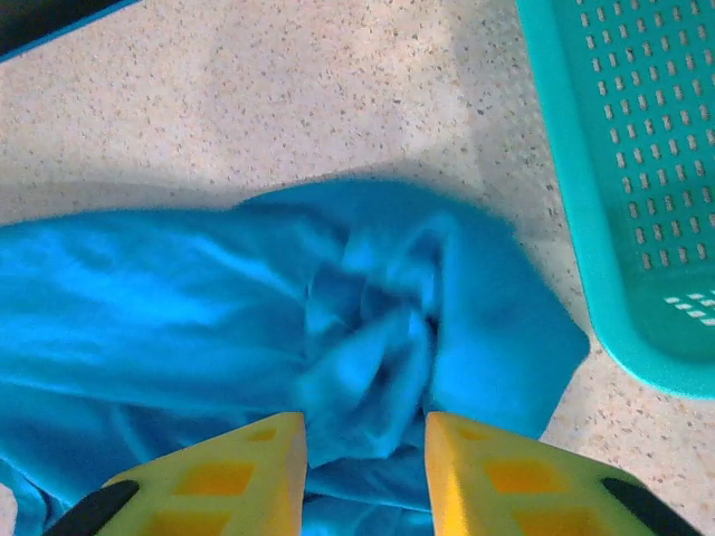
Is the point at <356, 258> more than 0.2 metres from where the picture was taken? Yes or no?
yes

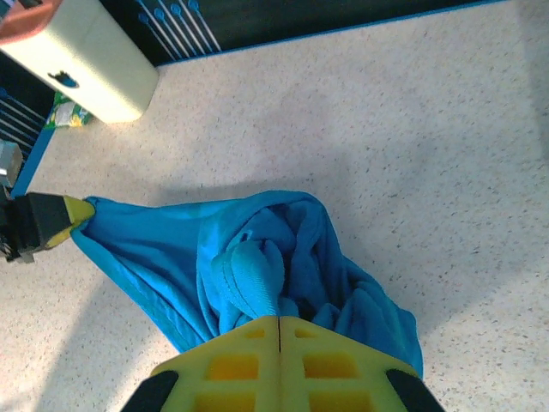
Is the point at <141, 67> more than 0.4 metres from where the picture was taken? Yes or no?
yes

